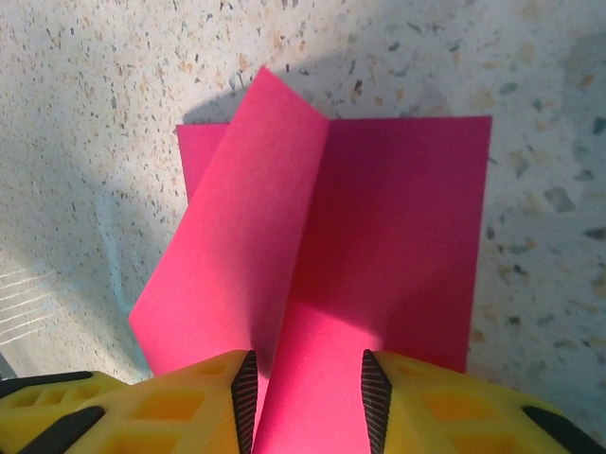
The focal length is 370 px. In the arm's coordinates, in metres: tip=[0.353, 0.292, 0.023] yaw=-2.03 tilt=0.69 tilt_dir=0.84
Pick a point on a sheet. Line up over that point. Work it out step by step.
Sheet: pixel (399, 236)
Where the gripper would land: (337, 346)
Gap right in the picture ~ 0.015 m
Gap up in the picture ~ 0.034 m
Picture right, in the arm's axes = (cos(yaw), sin(yaw)) = (cos(-2.03), sin(-2.03)) = (-0.443, -0.896)
Picture up, in the arm's axes = (-sin(yaw), cos(yaw)) = (0.896, -0.443)
Move = gap right * picture right + gap up * picture up = 0.015 * (-0.443, -0.896) + 0.034 * (0.896, -0.443) = (0.024, -0.029) m
Target = tip + move = (0.353, 0.292) + (0.024, -0.029) = (0.377, 0.263) m
Distance to move = sqrt(0.024**2 + (-0.029)**2) = 0.038 m
Lined up to begin with (within 0.02 m)? 0.038 >= 0.02, so no
